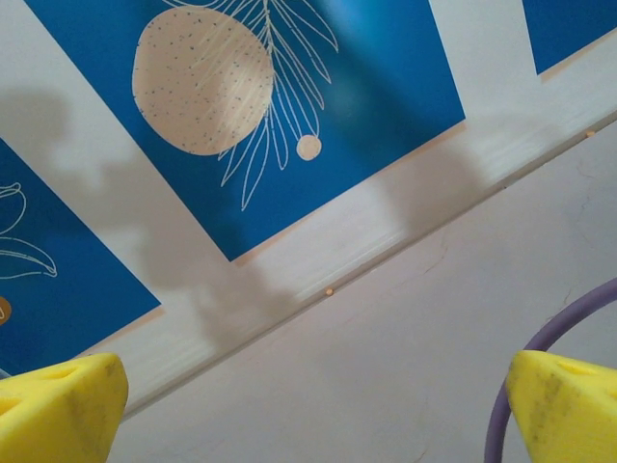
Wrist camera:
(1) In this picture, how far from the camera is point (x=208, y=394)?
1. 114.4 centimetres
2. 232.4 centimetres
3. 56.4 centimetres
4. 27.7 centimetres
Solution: 3. 56.4 centimetres
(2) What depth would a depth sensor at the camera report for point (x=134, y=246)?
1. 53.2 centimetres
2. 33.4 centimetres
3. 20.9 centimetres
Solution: 1. 53.2 centimetres
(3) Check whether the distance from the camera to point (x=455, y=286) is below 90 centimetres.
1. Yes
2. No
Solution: 1. Yes
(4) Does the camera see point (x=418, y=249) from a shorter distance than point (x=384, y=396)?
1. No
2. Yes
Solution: 1. No
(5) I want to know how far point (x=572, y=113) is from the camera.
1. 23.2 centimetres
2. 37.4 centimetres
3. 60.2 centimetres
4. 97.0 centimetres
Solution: 3. 60.2 centimetres
